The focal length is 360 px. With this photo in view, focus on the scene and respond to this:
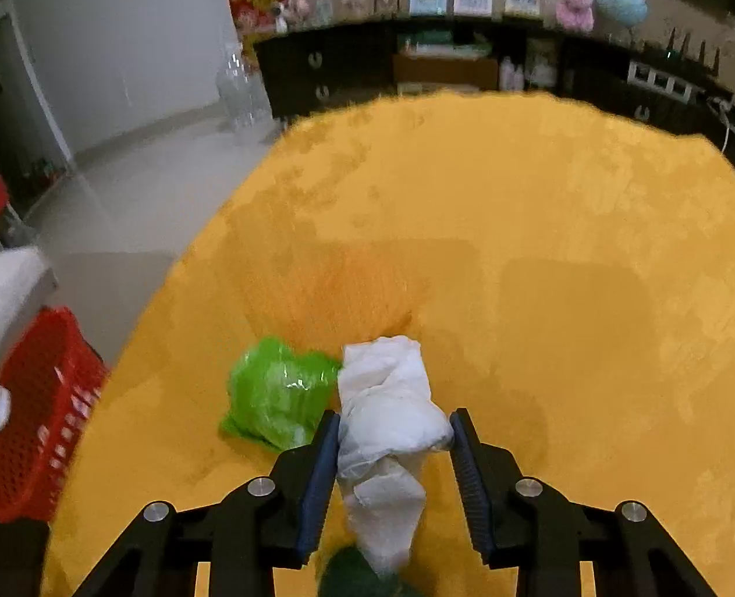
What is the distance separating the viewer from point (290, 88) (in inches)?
45.21

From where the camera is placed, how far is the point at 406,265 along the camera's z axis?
20.9 centimetres

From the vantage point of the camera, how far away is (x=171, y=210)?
1122mm

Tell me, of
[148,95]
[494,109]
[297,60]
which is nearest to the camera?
[494,109]

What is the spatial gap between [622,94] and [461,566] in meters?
1.21

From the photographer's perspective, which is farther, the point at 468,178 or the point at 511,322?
the point at 468,178

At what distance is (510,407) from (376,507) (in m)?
0.08

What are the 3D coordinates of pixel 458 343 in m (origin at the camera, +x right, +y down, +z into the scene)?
(0.044, 0.021, 0.171)

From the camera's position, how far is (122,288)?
2.956 feet

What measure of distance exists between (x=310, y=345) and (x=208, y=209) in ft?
3.44

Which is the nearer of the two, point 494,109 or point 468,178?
point 468,178

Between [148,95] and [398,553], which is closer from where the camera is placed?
[398,553]

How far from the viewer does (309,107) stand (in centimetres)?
119.5

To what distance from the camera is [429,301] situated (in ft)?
0.62

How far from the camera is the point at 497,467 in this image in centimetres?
7.9

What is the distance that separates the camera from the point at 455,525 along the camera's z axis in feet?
0.38

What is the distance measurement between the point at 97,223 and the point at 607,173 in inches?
70.14

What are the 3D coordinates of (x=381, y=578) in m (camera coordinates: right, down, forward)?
(0.003, 0.091, 0.092)

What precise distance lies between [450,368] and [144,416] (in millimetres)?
171

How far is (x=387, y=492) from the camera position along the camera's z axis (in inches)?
3.59

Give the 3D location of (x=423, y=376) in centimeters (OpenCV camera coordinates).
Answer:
(2.0, 2.8, 12.7)

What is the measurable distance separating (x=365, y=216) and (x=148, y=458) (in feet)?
0.67

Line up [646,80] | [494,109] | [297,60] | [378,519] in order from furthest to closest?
[297,60] → [646,80] → [494,109] → [378,519]
